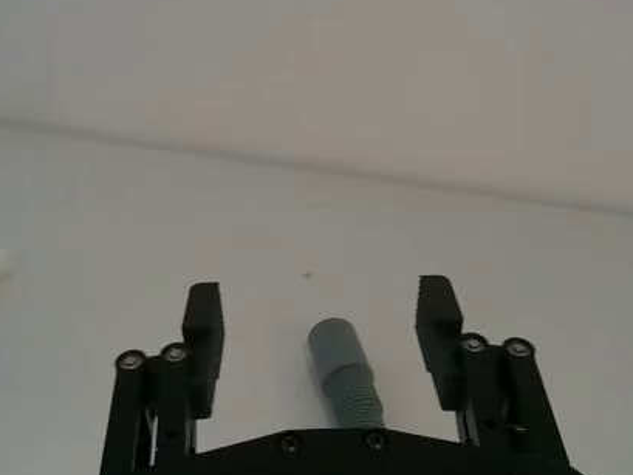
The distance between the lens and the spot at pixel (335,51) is 0.49m.
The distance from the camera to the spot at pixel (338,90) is 0.51m.
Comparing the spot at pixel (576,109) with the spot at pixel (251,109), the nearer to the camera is the spot at pixel (576,109).
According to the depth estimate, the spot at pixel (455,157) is 0.52m from the camera.
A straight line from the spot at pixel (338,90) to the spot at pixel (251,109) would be 0.08m long.
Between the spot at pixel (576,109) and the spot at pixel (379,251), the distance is 0.19m.
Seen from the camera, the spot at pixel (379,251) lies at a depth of 0.44m.
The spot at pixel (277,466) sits 0.11m from the camera.
